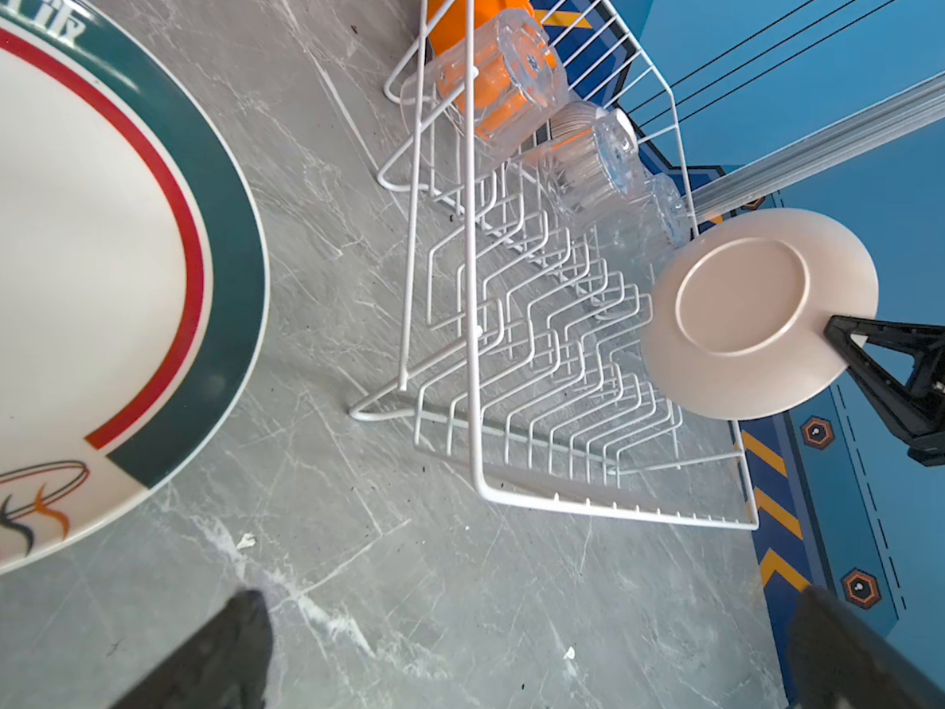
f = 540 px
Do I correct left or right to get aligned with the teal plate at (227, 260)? left
